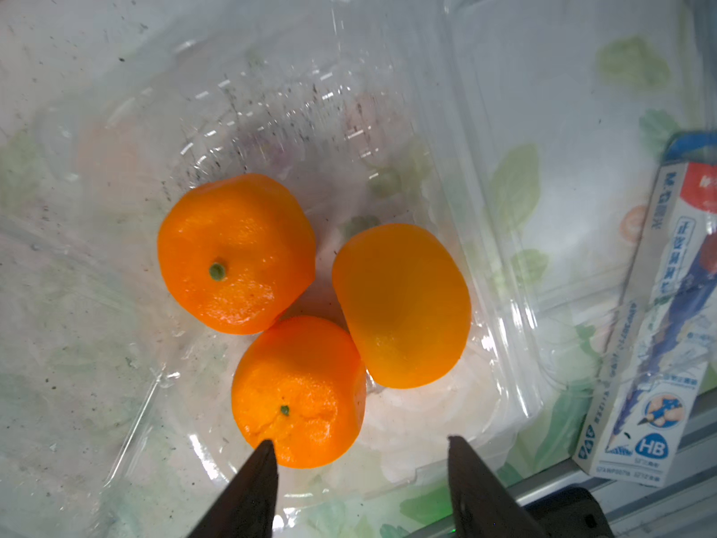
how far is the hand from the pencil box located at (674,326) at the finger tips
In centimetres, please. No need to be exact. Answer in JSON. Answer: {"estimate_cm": 20}
